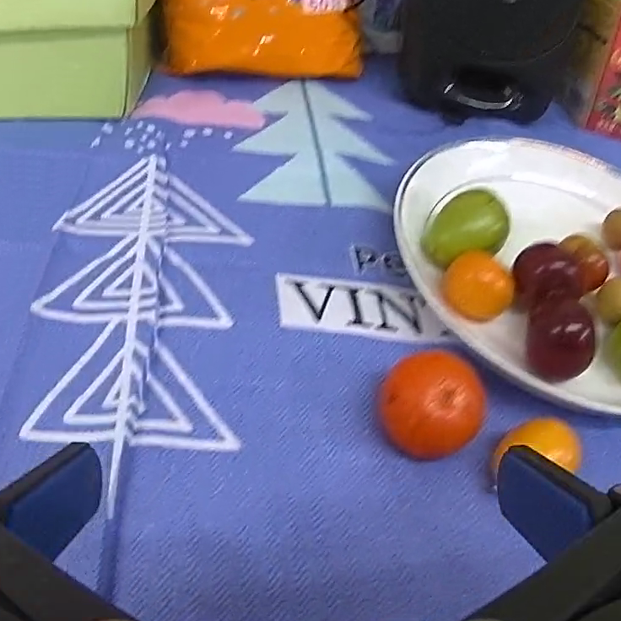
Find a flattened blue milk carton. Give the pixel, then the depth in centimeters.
I can't find the flattened blue milk carton in this picture.

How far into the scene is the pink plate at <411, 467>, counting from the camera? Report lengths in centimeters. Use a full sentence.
I can't tell, because I don't see any pink plate.

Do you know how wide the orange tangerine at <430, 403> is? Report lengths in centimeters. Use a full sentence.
The orange tangerine at <430, 403> is roughly 4.2 cm across.

